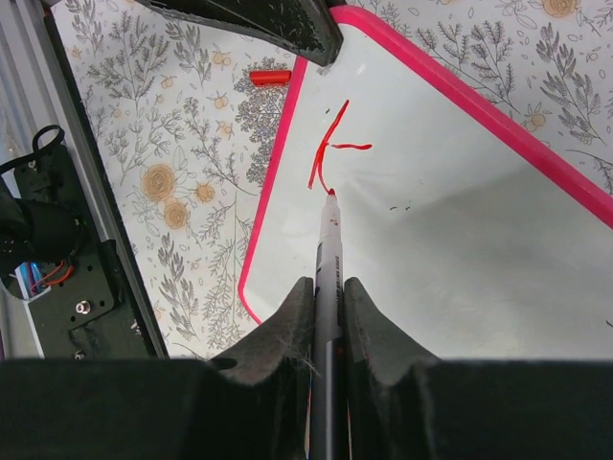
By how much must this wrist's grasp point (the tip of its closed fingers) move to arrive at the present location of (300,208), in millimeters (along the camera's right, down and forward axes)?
(-12, -33, 96)

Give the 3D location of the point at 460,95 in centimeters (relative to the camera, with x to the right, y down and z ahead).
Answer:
(5.4, -4.7, 14.1)

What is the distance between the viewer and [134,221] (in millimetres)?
447

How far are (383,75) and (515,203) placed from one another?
70mm

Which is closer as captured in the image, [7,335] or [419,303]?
[419,303]

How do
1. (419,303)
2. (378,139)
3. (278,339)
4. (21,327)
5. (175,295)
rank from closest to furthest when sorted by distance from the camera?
(278,339)
(378,139)
(419,303)
(175,295)
(21,327)

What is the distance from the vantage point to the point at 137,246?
17.45 inches

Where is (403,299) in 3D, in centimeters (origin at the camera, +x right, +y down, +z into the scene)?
(4.9, 3.5, 20.4)

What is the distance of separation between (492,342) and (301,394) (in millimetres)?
128

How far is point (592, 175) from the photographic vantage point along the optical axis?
0.324m

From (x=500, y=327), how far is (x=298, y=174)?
0.127m

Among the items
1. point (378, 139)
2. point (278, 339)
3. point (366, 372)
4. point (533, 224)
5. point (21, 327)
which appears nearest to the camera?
point (366, 372)

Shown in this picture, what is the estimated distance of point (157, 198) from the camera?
44.1 centimetres

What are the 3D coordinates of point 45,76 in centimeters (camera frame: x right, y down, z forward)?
(-30.1, -17.7, 49.5)

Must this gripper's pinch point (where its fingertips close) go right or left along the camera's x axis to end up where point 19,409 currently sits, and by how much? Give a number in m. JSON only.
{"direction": "left", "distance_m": 0.030}

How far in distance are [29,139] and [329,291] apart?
1.642 ft

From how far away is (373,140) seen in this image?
0.583ft

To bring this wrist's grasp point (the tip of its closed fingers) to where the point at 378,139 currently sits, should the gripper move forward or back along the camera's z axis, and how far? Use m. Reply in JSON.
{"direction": "forward", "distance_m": 0.027}

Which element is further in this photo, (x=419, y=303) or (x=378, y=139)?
(x=419, y=303)

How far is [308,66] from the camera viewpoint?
0.598ft

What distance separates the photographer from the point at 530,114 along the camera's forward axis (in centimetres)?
34.1

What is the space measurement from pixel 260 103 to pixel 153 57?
0.456 feet

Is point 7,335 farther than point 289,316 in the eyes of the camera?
Yes

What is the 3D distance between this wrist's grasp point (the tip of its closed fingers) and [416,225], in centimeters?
5.7

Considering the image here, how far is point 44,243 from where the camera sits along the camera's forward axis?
40.8cm

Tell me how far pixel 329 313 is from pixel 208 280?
1.032ft

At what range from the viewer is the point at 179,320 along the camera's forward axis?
1.388ft
